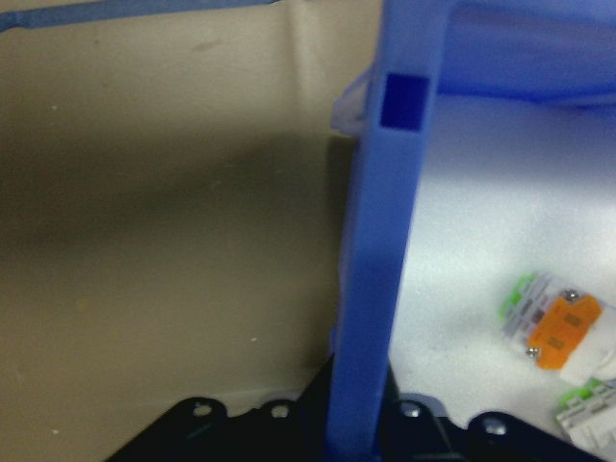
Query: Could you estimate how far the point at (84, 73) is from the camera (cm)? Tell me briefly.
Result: About 24.9 centimetres from the camera.
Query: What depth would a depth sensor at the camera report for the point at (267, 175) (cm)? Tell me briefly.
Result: It's 26.2 centimetres away.
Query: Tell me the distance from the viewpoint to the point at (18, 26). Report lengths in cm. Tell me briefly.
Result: I'd say 24.4 centimetres.
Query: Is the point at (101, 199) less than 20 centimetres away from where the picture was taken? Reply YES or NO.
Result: NO
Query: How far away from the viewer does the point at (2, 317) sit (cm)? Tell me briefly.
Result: The camera is 27.0 centimetres from the point at (2, 317).
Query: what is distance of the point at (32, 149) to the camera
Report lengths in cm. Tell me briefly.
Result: Maybe 25.5 centimetres.
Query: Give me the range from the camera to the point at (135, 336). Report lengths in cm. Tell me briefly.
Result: The camera is 27.5 centimetres from the point at (135, 336).
